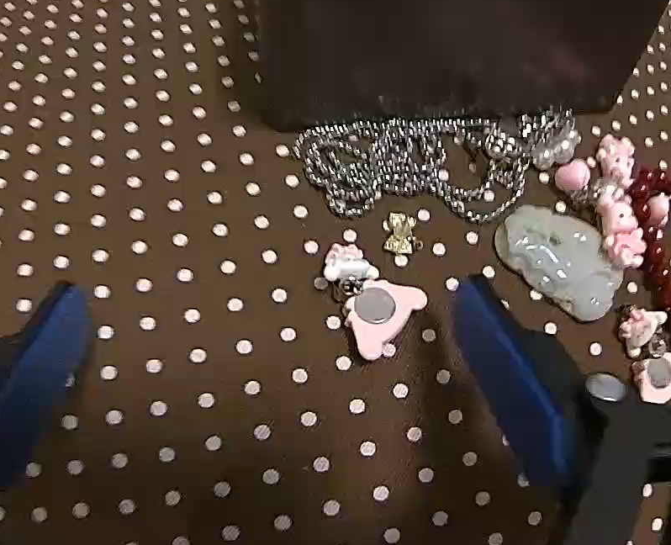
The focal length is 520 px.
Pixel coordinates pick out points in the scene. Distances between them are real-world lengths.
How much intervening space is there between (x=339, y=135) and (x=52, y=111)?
0.10 meters

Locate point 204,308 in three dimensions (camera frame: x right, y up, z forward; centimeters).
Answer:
(-3.4, -1.0, 13.4)

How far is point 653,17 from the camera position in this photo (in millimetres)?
139

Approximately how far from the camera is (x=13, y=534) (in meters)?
0.10

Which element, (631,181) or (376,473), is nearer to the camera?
(376,473)

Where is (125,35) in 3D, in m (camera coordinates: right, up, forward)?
(-0.082, 0.091, 0.177)

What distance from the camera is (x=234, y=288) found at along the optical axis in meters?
0.14

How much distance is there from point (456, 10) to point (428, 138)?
0.05 m

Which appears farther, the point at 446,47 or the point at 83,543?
the point at 446,47

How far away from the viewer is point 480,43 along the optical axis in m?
0.14

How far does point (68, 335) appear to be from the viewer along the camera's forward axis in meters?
0.10

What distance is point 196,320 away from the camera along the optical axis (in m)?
0.13

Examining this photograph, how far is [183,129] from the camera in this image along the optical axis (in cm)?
15.9

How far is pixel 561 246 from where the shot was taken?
14.6 centimetres

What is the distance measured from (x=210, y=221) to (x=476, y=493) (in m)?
0.10

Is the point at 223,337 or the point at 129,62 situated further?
the point at 129,62

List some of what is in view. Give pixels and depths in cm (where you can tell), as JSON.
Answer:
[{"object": "small gold charm", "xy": [400, 233], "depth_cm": 14.8}, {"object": "silver chain", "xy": [403, 168]}, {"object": "box", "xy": [445, 46], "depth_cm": 14.1}]
